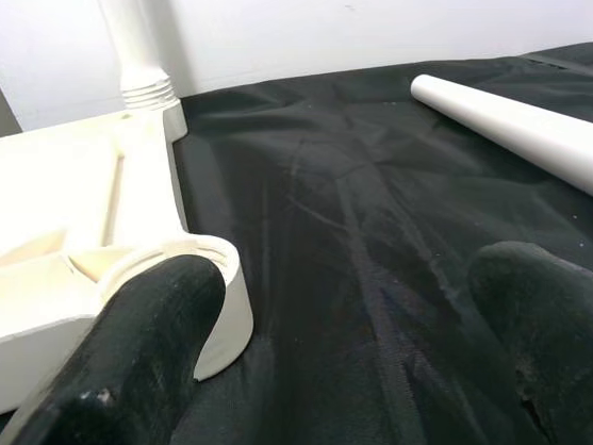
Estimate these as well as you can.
- Given the bare socket at (199, 263) and the loose leg at (545, 135), return the one closer to the camera.
- the bare socket
- How far away does the spot at pixel (178, 51) sit from the point where this was shot?
- 0.487 metres
- Calculate the distance from the spot at pixel (121, 300) to the loose leg at (545, 135).
- 0.237 metres
- Depth estimate for the spot at pixel (229, 411), please.
- 0.132 metres
- what's the real distance the bare socket at (199, 263) to the spot at pixel (96, 231)
- 0.137 metres
- Please identify which of the spot at pixel (377, 318) and the spot at pixel (371, 226) is nearest the camera.
- the spot at pixel (377, 318)
- Any idea how far the spot at pixel (371, 226) is from the spot at pixel (495, 87)?
- 0.272 metres
- How big is the depth gap between the spot at pixel (96, 231) and the spot at pixel (121, 300)?
- 0.136 metres
